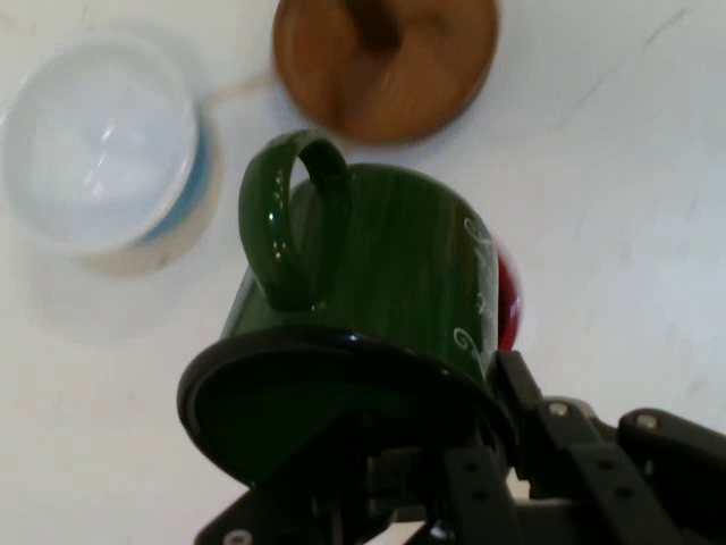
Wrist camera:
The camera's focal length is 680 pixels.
Input: Work out which of the green mug @ (374, 285) and the surface at (566, 36) is closer to the camera.
Output: the green mug @ (374, 285)
Input: What's the depth of the surface at (323, 73) in this frame?
Output: 44.5cm
Input: is the surface at (590, 116) further away than 20cm from cam
Output: yes
Input: How far back from the lens is the surface at (141, 483)?
Output: 47.0cm
Input: Give me the range from the camera to the surface at (459, 169).
Output: 43.3cm
Input: Checking: how far is the surface at (590, 116) from the green mug @ (374, 285)?
Output: 31.6cm
